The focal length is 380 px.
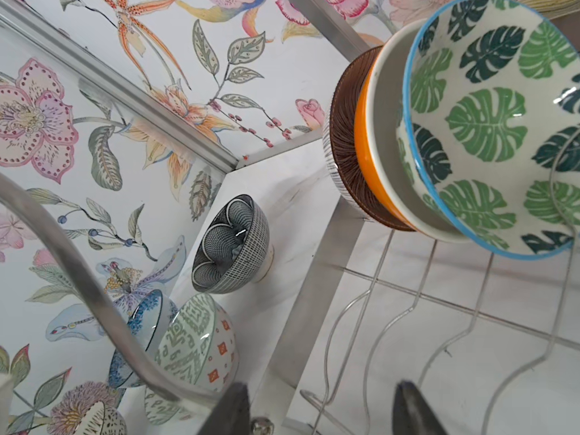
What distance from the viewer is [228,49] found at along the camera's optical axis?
0.509m

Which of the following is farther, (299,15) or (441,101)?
(299,15)

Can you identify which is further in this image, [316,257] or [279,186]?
[279,186]

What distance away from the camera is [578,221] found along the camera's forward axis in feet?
0.579

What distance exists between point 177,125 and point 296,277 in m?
0.437

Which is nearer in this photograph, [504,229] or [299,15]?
[504,229]

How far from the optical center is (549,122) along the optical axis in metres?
0.202

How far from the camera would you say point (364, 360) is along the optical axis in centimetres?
28.9

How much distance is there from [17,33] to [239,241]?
475mm

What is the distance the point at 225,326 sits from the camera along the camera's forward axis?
0.389 metres

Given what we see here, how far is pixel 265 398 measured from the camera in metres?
0.261

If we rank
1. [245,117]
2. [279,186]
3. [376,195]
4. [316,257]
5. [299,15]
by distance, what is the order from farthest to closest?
[245,117], [279,186], [299,15], [316,257], [376,195]

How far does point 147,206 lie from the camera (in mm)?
705

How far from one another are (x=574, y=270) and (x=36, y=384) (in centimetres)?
69.5

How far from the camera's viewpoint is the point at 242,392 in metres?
0.093

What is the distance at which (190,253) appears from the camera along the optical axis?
67.7 centimetres

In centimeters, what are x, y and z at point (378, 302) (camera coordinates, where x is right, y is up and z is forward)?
(7.1, -6.2, 30.3)

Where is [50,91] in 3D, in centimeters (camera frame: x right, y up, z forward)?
(-38.2, 19.2, 62.6)

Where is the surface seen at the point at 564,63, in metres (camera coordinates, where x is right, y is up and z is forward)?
(0.149, 0.078, 0.189)

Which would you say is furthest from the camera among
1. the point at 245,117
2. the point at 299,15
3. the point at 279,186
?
the point at 245,117

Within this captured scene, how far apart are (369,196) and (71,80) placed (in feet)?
2.033

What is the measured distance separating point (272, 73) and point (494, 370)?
427 millimetres

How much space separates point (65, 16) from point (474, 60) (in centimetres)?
60.8
